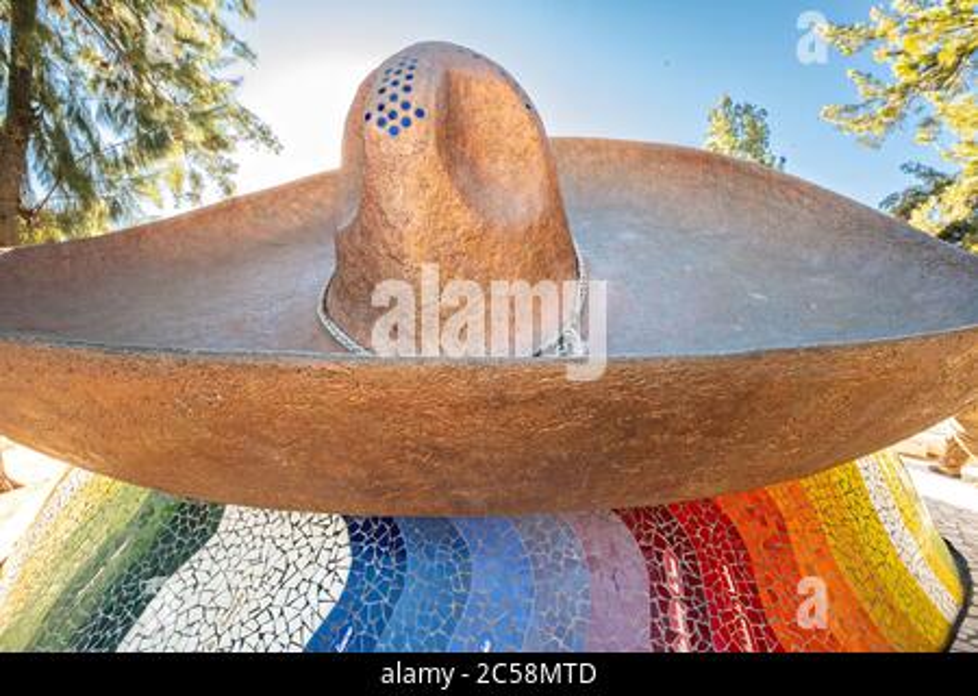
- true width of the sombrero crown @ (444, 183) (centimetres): 101.5
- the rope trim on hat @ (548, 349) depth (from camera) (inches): 106.8
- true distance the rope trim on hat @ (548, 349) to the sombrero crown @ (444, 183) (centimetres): 69.9
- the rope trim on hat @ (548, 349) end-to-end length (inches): 36.7
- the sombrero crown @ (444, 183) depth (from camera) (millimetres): 2416
